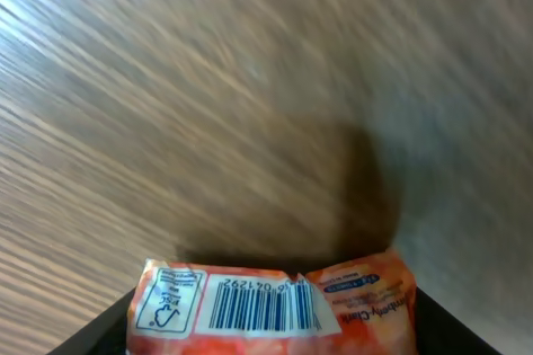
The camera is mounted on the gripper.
The z-distance from the camera to the packet @ (277, 327) is 2.8 inches.
The barcode @ (259, 304) is at a depth of 2.9 inches.
Lining my fingers up with the barcode @ (259, 304) takes a sideways move of 0.1 inches left.
